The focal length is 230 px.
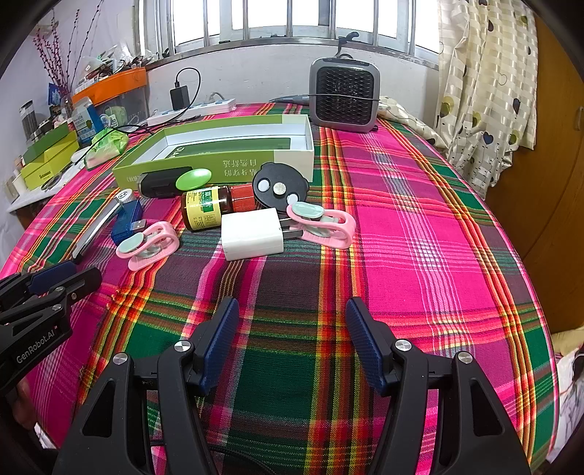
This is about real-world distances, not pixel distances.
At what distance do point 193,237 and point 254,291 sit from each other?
2.88 inches

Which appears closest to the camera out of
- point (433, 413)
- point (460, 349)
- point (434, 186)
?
point (433, 413)

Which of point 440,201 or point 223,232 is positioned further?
point 440,201

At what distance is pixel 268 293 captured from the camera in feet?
0.435

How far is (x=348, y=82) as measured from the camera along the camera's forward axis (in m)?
0.279

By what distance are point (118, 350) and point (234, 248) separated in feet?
0.344

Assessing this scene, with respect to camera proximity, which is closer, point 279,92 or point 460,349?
point 460,349

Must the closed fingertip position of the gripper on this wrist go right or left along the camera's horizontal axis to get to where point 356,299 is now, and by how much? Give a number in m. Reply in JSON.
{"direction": "right", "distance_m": 0.032}

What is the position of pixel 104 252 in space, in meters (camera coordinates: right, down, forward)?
(-0.170, 0.007, 0.154)

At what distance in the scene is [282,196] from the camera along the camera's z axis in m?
0.178

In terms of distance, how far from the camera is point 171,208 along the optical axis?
0.635 feet

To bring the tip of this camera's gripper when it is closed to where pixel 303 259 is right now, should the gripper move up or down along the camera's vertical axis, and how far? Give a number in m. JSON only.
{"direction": "up", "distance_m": 0.027}

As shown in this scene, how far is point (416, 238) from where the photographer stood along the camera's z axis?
0.164 m

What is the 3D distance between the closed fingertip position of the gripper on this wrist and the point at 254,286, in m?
0.027

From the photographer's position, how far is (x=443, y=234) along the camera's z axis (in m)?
0.167

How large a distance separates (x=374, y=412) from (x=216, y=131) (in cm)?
38.0

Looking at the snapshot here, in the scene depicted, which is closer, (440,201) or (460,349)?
(460,349)

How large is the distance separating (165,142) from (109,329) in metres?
0.319

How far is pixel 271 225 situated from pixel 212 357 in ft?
0.302

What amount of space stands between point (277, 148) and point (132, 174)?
0.188 metres

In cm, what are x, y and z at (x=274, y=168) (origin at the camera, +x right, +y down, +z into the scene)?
(-1.3, -6.3, 17.7)

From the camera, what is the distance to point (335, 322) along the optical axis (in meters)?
0.119

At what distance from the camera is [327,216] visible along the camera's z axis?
6.10 inches

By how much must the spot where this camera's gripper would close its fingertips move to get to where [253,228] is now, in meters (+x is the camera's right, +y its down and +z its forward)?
(-0.025, -0.048, 0.015)

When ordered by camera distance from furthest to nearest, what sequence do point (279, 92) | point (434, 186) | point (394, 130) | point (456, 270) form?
point (279, 92) > point (394, 130) > point (434, 186) > point (456, 270)

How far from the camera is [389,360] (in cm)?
6.7

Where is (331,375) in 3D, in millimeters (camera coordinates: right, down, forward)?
(21, 65, 98)
